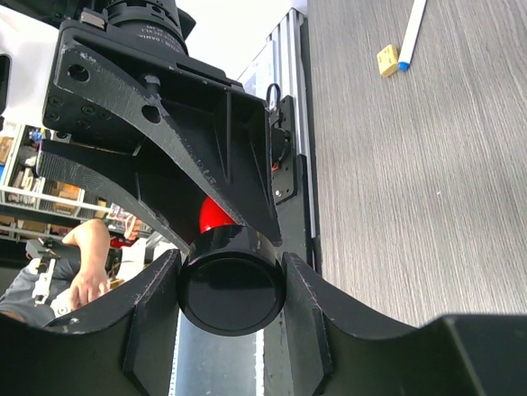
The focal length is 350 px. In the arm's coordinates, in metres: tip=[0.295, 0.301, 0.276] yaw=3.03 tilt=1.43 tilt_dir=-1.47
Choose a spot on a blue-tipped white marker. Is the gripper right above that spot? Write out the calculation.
Blue-tipped white marker: pixel (415, 18)
Spot straight below the gripper: (233, 258)
Offset right in the image ≈ 0.004 m
Offset up in the image ≈ 0.349 m
Image right, in the arm's axes = (cos(yaw), sin(yaw)) = (cos(3.03), sin(3.03)) = (-0.994, 0.111)
Image up, in the arm's axes = (-sin(yaw), cos(yaw)) = (-0.111, -0.994)
Move = offset right × image right + offset up × image up = 0.004 × (-0.994, 0.111) + 0.349 × (-0.111, -0.994) = (-0.043, -0.346) m
New position = tip + move = (0.295, 0.301) + (-0.043, -0.346) = (0.252, -0.045) m
Distance to move = √((-0.043)² + (-0.346)²) = 0.349 m
Lined up (within 0.02 m)? 0.349 ≥ 0.02, so no
